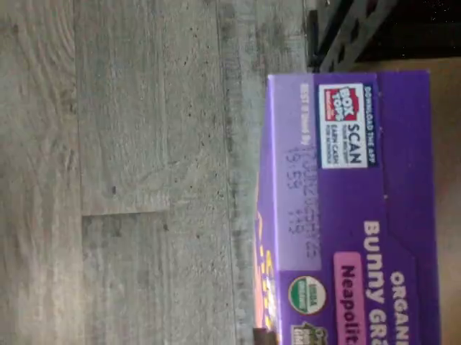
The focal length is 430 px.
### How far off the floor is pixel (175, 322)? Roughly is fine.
0 centimeters

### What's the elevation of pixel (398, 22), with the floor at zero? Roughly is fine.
13 centimeters

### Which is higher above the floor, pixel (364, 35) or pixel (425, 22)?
pixel (364, 35)

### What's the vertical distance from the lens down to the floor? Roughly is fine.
42 centimeters

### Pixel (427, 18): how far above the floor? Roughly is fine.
13 centimeters

